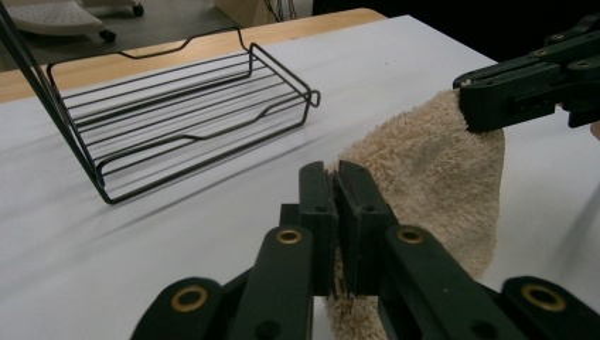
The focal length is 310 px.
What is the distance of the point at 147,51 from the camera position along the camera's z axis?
0.426 meters

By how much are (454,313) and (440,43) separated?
59.3 centimetres

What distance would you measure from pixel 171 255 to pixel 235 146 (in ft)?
0.392

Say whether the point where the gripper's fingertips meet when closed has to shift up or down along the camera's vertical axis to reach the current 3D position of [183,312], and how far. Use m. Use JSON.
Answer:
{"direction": "down", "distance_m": 0.017}

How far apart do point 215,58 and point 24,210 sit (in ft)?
0.866

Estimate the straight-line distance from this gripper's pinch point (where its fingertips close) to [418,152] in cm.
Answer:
4.6

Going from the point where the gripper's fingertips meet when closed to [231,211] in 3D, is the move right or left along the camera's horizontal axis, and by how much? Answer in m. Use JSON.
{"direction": "left", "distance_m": 0.065}

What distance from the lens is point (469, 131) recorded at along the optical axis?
14.5 centimetres

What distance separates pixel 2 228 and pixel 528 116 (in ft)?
1.077

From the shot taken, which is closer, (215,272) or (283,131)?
(215,272)

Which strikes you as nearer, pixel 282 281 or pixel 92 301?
pixel 282 281

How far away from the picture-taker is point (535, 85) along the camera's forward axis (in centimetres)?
13.6

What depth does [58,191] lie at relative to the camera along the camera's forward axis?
0.238m

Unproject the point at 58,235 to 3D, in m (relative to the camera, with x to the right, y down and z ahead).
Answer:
(-0.171, 0.046, 0.215)

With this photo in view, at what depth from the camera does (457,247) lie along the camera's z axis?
0.526 ft

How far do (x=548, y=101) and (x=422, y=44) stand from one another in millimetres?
441

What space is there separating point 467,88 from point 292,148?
18.8 centimetres

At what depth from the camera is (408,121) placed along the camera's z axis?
13.6 cm

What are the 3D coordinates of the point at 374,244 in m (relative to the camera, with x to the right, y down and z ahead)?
(0.018, 0.018, 0.077)

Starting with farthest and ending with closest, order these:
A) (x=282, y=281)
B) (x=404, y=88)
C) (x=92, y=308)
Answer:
(x=404, y=88) > (x=92, y=308) > (x=282, y=281)

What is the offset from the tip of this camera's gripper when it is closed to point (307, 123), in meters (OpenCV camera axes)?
(-0.002, -0.058, 0.223)

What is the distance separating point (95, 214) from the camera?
23.0 cm

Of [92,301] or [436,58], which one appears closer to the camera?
[92,301]

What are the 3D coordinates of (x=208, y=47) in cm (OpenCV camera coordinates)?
(-13.7, -18.3, 45.6)

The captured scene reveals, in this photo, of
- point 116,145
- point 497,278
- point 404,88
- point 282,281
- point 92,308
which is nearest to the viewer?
point 282,281

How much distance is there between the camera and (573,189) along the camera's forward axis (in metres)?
0.322

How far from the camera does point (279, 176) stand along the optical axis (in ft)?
0.920
